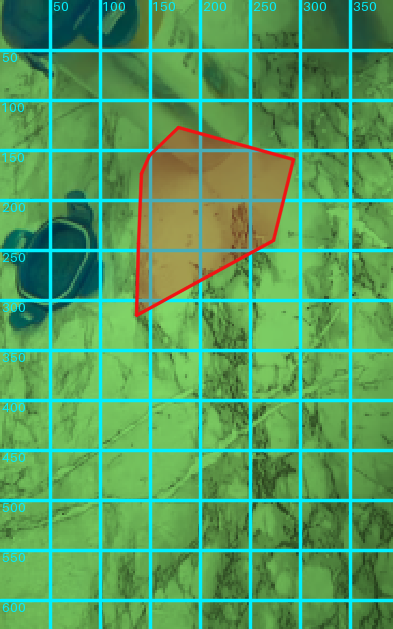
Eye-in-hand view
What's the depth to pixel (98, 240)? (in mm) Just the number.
432
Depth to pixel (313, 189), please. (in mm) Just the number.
332
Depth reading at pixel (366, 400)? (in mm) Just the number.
272
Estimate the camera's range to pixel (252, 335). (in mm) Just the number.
324
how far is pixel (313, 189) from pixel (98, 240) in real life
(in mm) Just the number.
179
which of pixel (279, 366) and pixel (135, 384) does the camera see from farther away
pixel (135, 384)
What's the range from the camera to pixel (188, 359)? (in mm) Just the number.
345
